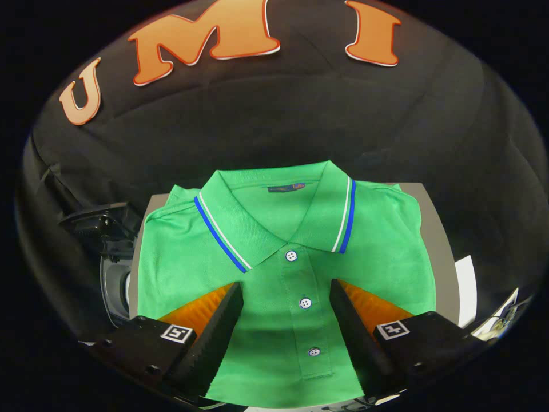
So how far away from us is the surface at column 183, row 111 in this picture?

around 42.7 centimetres

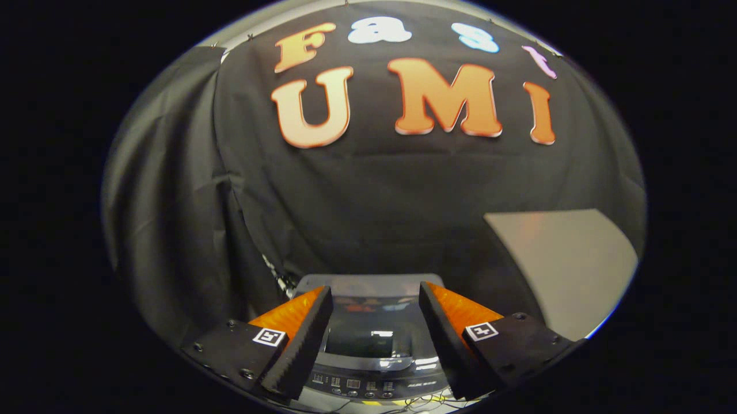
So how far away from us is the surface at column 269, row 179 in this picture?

around 66.7 centimetres

